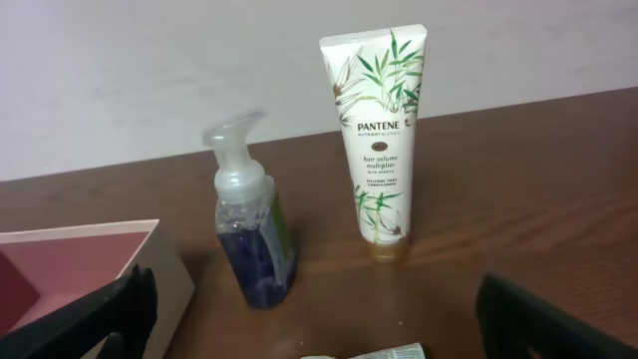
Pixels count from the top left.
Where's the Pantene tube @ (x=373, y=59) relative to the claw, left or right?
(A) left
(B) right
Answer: (B)
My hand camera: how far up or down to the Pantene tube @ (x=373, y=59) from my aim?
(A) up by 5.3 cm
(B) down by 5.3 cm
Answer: (A)
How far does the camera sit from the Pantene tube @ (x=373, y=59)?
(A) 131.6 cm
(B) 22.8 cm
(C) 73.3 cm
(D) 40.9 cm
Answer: (B)
